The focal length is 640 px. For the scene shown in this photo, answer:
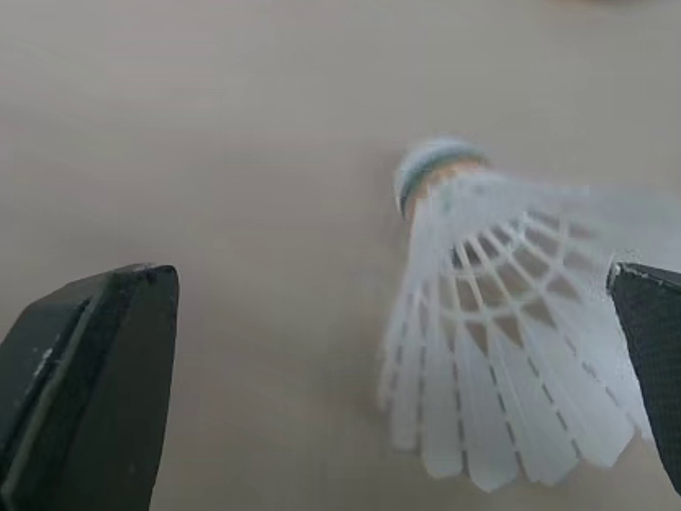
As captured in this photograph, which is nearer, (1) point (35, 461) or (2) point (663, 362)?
(1) point (35, 461)

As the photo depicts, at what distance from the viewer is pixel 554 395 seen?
0.459 ft

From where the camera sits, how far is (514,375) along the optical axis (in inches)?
5.67

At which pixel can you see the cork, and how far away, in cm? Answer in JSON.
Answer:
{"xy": [439, 172], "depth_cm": 17.5}

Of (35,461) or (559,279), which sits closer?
(35,461)

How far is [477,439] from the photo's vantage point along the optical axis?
0.435 ft

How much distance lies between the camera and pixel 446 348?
5.90 inches

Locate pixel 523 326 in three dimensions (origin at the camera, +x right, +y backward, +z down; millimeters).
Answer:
(42, -151, 16)

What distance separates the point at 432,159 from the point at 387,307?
0.04 meters

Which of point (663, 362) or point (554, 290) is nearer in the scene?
point (663, 362)

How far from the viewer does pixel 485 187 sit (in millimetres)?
170

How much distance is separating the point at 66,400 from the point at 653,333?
77 mm

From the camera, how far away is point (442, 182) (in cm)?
17.2

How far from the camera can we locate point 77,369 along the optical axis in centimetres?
6.5

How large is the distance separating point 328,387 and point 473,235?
0.183 feet

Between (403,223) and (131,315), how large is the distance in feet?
0.36

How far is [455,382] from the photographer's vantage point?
14.4 cm

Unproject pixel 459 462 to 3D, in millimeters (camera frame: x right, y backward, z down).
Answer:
(23, -128, 41)
